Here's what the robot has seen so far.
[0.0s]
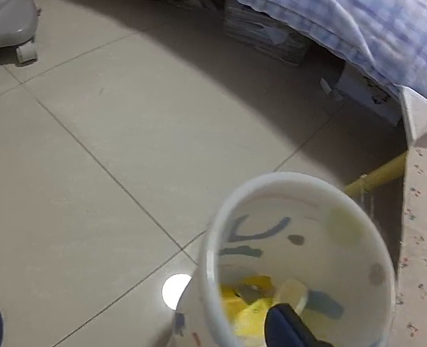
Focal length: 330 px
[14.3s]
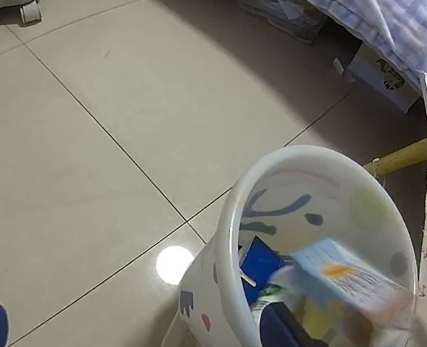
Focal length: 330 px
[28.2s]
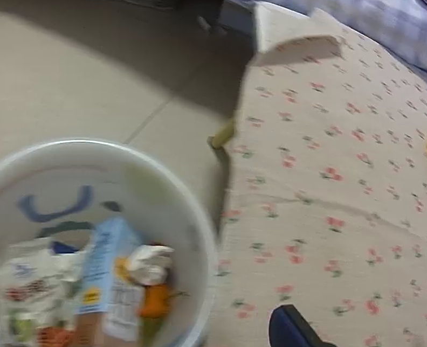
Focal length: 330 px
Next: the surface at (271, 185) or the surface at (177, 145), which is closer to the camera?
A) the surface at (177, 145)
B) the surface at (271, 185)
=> B
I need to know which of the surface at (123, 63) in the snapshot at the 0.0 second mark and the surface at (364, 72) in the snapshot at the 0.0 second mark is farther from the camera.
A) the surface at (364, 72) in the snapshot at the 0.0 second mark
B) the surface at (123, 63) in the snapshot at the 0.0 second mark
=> B
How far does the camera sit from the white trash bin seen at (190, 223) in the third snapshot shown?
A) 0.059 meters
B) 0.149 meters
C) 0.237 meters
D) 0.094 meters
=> C
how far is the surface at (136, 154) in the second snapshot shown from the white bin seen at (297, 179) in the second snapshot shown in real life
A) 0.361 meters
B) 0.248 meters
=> A
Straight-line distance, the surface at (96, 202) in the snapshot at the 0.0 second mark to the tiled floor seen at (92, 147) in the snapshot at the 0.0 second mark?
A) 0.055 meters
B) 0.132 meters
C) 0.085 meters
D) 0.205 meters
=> B
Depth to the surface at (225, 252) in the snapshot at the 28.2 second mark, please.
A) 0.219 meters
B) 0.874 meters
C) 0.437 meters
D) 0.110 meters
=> A
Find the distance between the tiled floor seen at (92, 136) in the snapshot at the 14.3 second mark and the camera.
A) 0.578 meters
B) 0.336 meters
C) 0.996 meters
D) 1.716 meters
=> A
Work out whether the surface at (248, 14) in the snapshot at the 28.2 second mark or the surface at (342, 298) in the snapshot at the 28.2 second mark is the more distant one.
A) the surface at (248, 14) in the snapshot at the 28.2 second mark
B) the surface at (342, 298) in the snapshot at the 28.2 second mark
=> A
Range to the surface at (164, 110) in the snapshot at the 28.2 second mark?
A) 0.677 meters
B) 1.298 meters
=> A
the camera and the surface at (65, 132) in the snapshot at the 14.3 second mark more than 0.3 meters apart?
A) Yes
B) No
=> A
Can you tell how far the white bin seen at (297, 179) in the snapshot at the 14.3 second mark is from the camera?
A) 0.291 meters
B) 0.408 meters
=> A
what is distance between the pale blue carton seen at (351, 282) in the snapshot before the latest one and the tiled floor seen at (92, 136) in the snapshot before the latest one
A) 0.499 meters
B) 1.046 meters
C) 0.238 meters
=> A
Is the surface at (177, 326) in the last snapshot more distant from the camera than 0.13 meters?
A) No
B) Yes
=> B
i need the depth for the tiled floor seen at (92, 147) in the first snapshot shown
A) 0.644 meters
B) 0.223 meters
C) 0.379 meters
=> A
